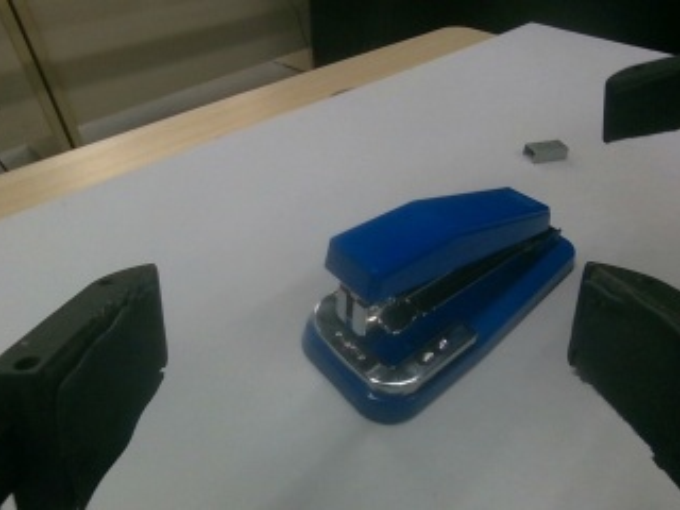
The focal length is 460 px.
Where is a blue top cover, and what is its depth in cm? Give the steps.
Pixel: (438, 232)
Endpoints: (420, 200), (450, 268)
Span in the image = sqrt((450 - 420)^2 + (268 - 200)^2) = 74 px
Physical span: about 2.7 cm
Depth = focal length * physical span / span in the image = 460 * 2.7 / 74 = 16.8 cm
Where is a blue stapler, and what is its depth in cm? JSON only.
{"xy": [445, 268], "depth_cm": 16.2}
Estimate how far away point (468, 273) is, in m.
0.187
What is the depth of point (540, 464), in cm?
15.4
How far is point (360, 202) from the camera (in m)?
0.267
